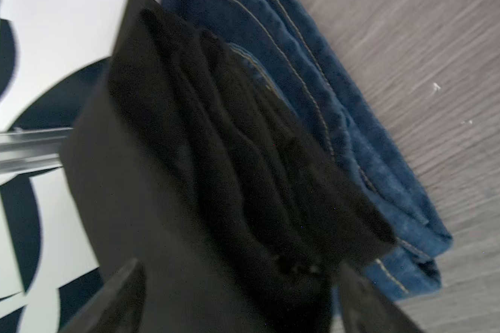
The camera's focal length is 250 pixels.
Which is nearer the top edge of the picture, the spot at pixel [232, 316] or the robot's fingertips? the robot's fingertips
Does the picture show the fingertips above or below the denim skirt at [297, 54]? below
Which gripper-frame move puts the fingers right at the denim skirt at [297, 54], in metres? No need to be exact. 0.04 meters right / 0.06 meters up / 0.09 meters forward
